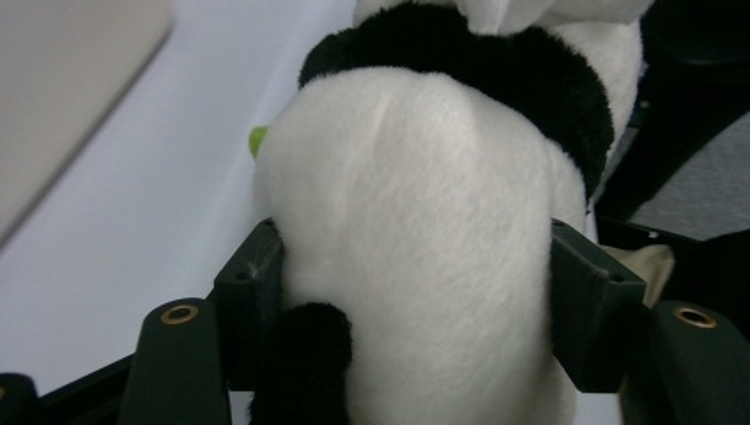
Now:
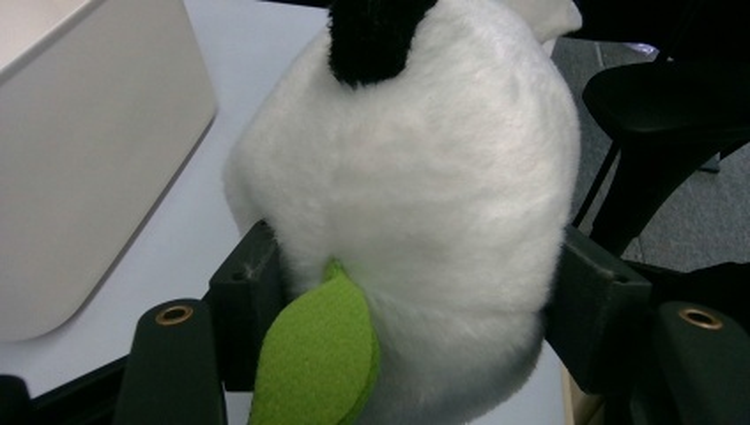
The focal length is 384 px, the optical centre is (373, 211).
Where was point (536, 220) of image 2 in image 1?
moved
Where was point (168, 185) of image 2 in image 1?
[107, 116]
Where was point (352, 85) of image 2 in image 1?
moved
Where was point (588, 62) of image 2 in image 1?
hidden
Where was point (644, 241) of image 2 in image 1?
hidden
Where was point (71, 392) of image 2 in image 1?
on the gripper
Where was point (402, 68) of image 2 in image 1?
moved
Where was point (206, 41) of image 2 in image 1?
out of view
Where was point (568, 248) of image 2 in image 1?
on the gripper
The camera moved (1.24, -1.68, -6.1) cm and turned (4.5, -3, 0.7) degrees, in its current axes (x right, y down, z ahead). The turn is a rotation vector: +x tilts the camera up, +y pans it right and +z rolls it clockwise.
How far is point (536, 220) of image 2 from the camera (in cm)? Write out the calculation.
Match in image 1: it moved, so can't triangulate
Estimated depth: about 7.5 cm
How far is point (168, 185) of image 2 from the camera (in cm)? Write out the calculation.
Match in image 1: (107, 116)
Lens distortion: small
Without the rotation = (107, 116) rotated by (-4.5, 3, -0.7) degrees = (139, 153)
Shift in y = 153 - 185 = -32 px
Pixels from centre = 153 - 211 = -58 px
Depth = (focal length * move down - pixels from centre * move ahead) / shift = (384 * (-1.68) - (-58) * (-6.1)) / (-32) = (-645.12 - 353.8) / (-32) = -998.92 / (-32) = 31.2 cm
